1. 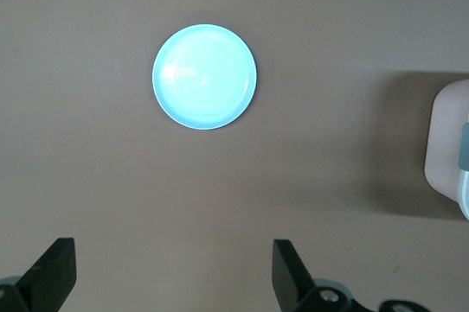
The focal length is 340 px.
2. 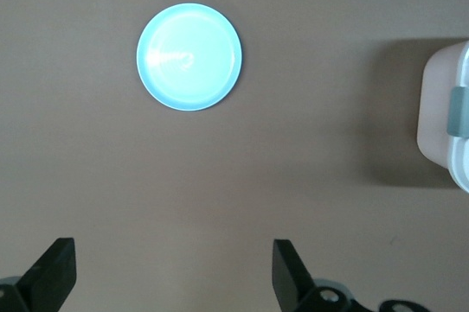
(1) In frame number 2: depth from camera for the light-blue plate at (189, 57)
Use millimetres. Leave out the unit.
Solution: 601
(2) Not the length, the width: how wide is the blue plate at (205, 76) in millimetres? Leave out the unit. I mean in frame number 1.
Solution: 189
